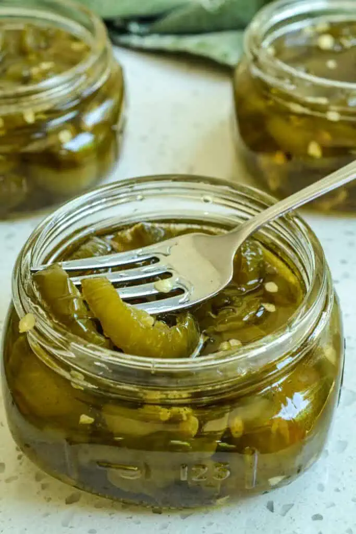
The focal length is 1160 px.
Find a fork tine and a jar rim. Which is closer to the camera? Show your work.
Fork tine: at (103, 261), depth ~ 32.0 cm
Jar rim: at (163, 367), depth ~ 27.8 cm
Comparison: 27.8 < 32.0
Closer to the camera: jar rim
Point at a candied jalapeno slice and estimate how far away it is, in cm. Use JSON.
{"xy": [138, 324], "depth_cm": 29.4}
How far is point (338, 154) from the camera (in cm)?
39.9
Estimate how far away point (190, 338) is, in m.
0.298
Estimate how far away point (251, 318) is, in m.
0.312
